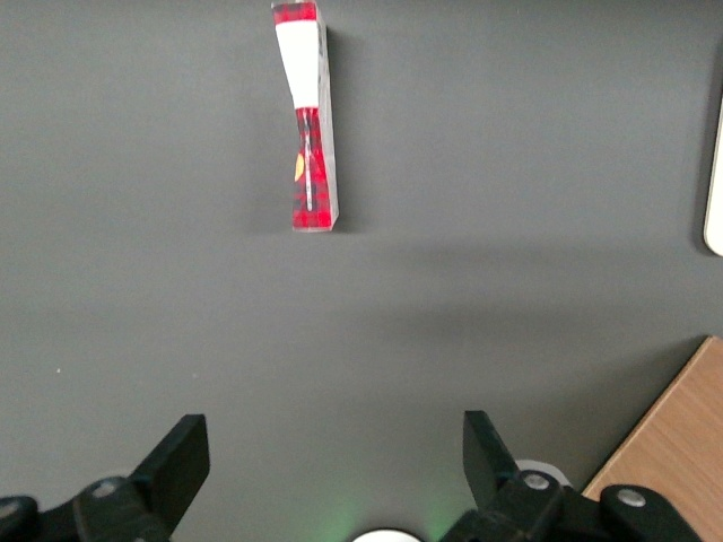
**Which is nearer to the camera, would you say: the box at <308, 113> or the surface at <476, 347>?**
the box at <308, 113>

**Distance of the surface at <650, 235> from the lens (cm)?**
53.1 cm

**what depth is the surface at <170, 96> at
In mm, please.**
506 mm

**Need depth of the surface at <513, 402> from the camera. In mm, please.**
589 mm

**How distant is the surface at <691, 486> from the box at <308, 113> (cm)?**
56.9 cm

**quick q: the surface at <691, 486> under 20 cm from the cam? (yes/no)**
no

